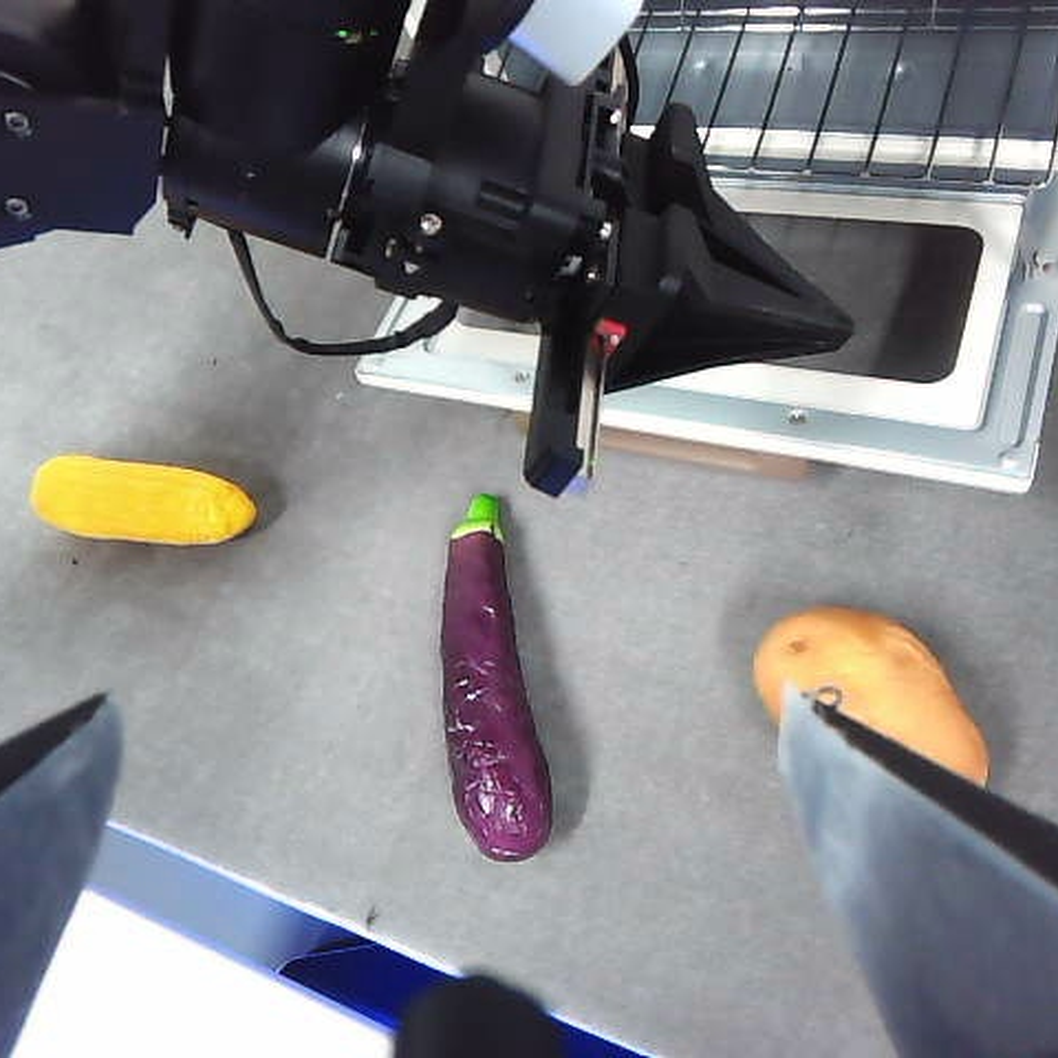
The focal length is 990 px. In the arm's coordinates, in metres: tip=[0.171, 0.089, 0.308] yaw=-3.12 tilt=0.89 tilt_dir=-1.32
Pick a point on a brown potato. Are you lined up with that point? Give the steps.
Brown potato: at (865, 686)
Where the gripper would land, going straight down: (663, 942)
Offset right in the picture ≈ 0.083 m
Offset up in the picture ≈ 0.077 m
Picture right, in the arm's axes = (cos(yaw), sin(yaw)) = (cos(-3.12), sin(-3.12)) = (-1.000, -0.022)
Picture up, in the arm's axes = (-sin(yaw), cos(yaw)) = (0.022, -1.000)
Move = offset right · picture right + offset up · picture up = 0.083 · (-1.000, -0.022) + 0.077 · (0.022, -1.000) = (-0.081, -0.079) m
Target = tip + move = (0.171, 0.089) + (-0.081, -0.079) = (0.090, 0.010) m
Length of the move = √((-0.081)² + (-0.079)²) = 0.113 m
Lined up (within 0.02 m)? 0.113 ≥ 0.02, so no
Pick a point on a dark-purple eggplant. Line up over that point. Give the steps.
Dark-purple eggplant: at (490, 686)
Where the gripper would land, going straight down: (663, 942)
Offset right in the picture ≈ -0.059 m
Offset up in the picture ≈ 0.095 m
Picture right, in the arm's axes = (cos(yaw), sin(yaw)) = (cos(-3.12), sin(-3.12)) = (-1.000, -0.022)
Picture up, in the arm's axes = (-sin(yaw), cos(yaw)) = (0.022, -1.000)
Move = offset right · picture right + offset up · picture up = -0.059 · (-1.000, -0.022) + 0.095 · (0.022, -1.000) = (0.061, -0.094) m
Target = tip + move = (0.171, 0.089) + (0.061, -0.094) = (0.232, -0.005) m
Length of the move = √(0.061² + (-0.094)²) = 0.112 m
Lined up before the move (within 0.02 m)? 0.112 ≥ 0.02, so no
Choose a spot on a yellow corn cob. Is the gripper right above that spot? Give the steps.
Yellow corn cob: at (142, 499)
Where the gripper would land, going straight down: (663, 942)
Offset right in the picture ≈ -0.240 m
Offset up in the picture ≈ 0.208 m
Picture right, in the arm's axes = (cos(yaw), sin(yaw)) = (cos(-3.12), sin(-3.12)) = (-1.000, -0.022)
Picture up, in the arm's axes = (-sin(yaw), cos(yaw)) = (0.022, -1.000)
Move = offset right · picture right + offset up · picture up = -0.240 · (-1.000, -0.022) + 0.208 · (0.022, -1.000) = (0.245, -0.203) m
Target = tip + move = (0.171, 0.089) + (0.245, -0.203) = (0.416, -0.114) m
Length of the move = √(0.245² + (-0.203)²) = 0.318 m
Lined up (within 0.02 m)? 0.318 ≥ 0.02, so no
